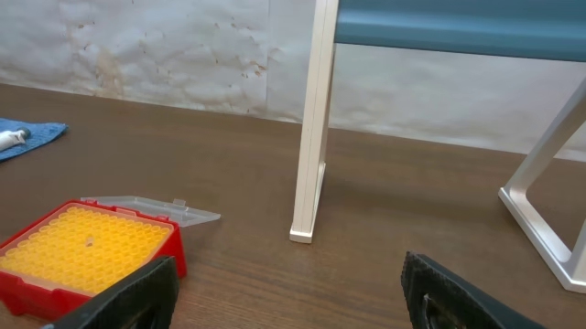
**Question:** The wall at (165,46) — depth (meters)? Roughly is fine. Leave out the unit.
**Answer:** 0.64

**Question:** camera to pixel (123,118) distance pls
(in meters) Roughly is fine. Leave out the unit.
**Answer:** 0.63

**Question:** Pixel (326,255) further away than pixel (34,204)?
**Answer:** no

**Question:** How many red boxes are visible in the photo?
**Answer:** There is one red box.

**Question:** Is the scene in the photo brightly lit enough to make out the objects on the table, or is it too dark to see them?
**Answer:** It is lit well enough to make out the objects on the table.

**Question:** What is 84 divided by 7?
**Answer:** 84 divided by 7 is 12.

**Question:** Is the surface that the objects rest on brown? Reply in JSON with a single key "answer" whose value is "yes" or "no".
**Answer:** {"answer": "yes"}

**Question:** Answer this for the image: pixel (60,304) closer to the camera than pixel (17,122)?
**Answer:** yes

